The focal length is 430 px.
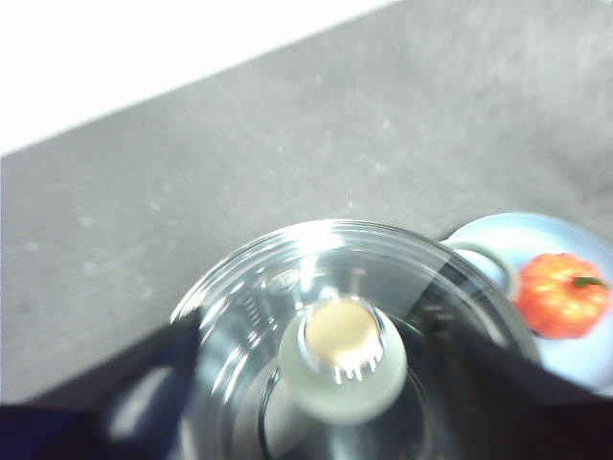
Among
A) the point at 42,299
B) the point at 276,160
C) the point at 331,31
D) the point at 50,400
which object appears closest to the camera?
the point at 50,400

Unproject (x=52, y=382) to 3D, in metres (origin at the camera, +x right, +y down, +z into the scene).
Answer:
(-0.250, 0.146, 0.418)

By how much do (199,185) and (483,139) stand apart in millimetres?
394

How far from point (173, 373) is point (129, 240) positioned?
1.510 feet

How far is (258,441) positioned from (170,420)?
0.825ft

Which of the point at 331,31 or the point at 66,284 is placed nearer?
the point at 66,284

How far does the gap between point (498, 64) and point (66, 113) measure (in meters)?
0.67

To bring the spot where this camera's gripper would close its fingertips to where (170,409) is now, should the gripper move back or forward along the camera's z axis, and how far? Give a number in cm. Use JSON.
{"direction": "back", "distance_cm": 2.9}

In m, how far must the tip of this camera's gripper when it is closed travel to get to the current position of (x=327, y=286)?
0.22

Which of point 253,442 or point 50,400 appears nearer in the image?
point 50,400

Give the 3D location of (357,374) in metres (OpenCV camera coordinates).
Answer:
(0.023, 0.075, 0.227)

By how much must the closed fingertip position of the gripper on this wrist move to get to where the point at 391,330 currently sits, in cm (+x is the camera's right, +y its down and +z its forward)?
(4.4, 3.0, 11.5)

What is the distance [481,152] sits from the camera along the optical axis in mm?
592

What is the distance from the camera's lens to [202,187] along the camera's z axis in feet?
1.89

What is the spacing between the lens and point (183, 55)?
2.221 feet

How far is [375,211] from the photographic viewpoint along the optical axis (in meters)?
0.54

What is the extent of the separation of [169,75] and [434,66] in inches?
16.87

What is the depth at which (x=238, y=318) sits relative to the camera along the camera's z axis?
33.5cm

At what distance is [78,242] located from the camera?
20.74 inches

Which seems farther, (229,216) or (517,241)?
(229,216)

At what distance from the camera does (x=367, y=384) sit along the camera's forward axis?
0.757 ft

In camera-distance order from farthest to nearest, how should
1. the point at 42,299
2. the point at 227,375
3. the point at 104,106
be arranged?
the point at 104,106 → the point at 42,299 → the point at 227,375

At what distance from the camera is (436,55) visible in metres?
0.74

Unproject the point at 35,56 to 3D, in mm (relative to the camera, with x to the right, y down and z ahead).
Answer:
(-358, -225, 561)

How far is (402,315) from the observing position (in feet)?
1.15

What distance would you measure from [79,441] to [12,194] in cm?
63.3

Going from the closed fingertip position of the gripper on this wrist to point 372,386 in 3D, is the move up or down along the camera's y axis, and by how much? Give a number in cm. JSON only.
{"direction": "down", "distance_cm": 5.6}
